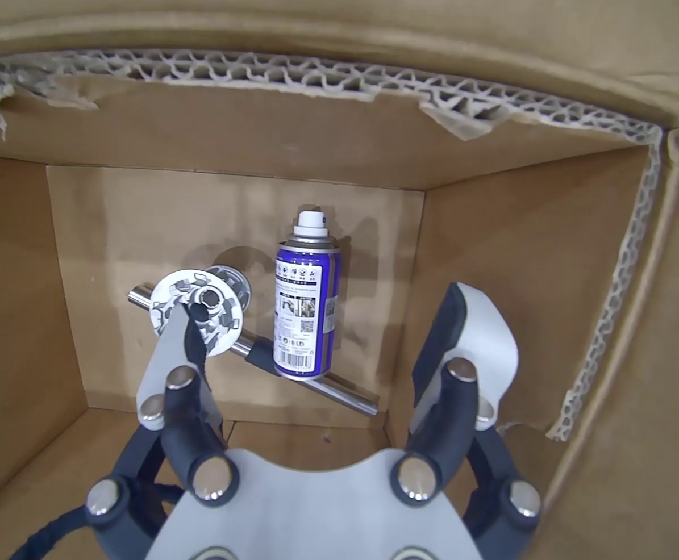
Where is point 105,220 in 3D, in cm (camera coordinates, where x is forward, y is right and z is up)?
(19.4, -17.6, 4.4)

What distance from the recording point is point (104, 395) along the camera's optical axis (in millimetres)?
233

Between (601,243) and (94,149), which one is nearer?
(601,243)

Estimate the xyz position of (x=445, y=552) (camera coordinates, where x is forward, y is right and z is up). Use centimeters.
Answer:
(4.9, 2.0, -5.1)

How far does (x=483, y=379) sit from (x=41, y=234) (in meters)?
0.294

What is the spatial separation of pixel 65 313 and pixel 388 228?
274mm

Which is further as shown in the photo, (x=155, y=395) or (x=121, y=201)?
(x=121, y=201)

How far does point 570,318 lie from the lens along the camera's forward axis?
8.7 centimetres

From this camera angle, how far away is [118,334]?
0.219 metres

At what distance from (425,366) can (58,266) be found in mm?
280

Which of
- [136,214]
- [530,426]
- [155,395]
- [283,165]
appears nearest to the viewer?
[155,395]

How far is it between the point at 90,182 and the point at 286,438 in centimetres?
25.9

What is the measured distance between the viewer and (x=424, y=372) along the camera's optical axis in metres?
0.094

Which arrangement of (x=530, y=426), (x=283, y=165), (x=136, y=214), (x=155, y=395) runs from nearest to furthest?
(x=155, y=395), (x=530, y=426), (x=283, y=165), (x=136, y=214)

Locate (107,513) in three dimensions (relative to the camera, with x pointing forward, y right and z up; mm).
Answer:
(56, -53, -53)

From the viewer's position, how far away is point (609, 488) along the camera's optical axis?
7.6 centimetres

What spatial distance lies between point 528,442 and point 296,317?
0.422 ft

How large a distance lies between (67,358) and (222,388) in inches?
5.21

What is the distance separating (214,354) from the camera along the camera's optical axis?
0.556 feet

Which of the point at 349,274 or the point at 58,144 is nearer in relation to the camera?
the point at 58,144

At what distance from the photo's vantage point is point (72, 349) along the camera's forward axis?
21.7 cm

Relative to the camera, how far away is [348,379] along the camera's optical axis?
0.244 m

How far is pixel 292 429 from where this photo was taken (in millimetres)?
250
